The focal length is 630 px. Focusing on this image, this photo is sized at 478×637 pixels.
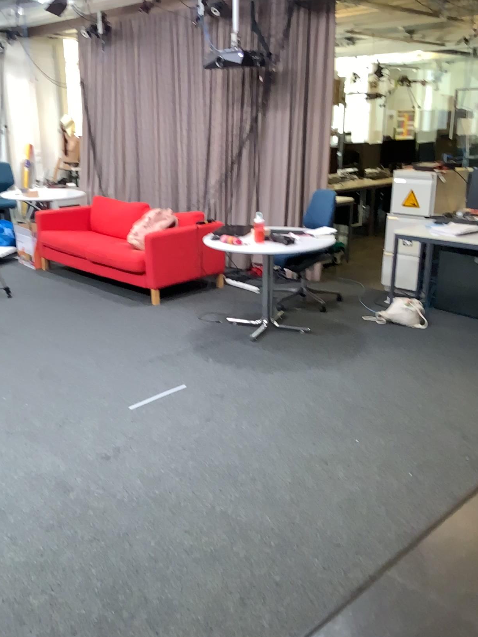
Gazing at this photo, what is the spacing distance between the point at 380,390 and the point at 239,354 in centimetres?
103

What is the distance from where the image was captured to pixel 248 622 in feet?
6.76

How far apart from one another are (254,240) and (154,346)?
107 centimetres

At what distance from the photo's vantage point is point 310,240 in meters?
4.68

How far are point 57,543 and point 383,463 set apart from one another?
153 centimetres

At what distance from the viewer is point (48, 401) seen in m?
3.66

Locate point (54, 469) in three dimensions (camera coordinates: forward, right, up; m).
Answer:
(2.95, -0.87, -0.72)

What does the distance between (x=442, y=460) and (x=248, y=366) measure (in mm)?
1512

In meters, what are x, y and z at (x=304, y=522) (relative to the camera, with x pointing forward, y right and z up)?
(2.58, 0.27, -0.84)

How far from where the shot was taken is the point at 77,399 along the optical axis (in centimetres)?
370

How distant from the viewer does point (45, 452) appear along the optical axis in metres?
3.10

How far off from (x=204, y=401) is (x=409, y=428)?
116cm

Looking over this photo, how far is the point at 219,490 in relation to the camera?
9.18 ft

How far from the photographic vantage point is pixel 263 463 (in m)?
3.02

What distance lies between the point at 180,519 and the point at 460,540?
3.66 ft

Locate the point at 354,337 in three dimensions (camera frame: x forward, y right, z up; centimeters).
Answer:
(479, 88, -14)

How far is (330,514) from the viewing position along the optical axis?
104 inches

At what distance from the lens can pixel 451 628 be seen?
2051 mm
